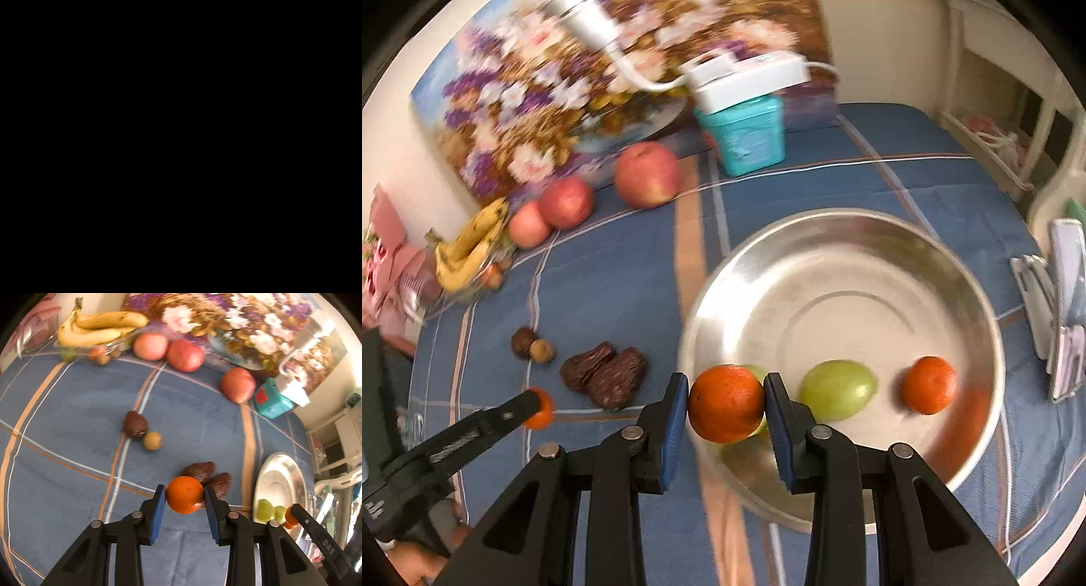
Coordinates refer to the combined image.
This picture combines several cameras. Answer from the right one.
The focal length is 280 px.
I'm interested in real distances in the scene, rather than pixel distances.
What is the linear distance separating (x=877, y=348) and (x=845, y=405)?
6.2cm

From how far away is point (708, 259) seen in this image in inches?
9.46

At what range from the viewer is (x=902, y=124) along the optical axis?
0.936 feet

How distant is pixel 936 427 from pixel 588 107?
48.8 cm

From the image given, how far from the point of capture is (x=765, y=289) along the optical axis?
218mm

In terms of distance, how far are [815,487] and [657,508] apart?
0.536 feet

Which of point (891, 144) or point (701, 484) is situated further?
point (891, 144)

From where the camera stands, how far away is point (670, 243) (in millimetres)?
261

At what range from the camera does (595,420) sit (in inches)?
8.24

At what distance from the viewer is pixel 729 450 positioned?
15.9cm

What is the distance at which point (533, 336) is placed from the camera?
24.9 centimetres

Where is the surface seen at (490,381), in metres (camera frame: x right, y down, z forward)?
(-0.307, 0.096, 0.260)

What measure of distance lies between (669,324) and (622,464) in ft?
0.554

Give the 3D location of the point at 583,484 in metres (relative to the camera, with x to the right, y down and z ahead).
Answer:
(-0.042, 0.053, 0.063)

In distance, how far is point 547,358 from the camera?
23.8 centimetres

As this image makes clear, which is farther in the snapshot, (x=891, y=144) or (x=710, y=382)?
(x=891, y=144)

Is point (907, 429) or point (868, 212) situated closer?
point (907, 429)
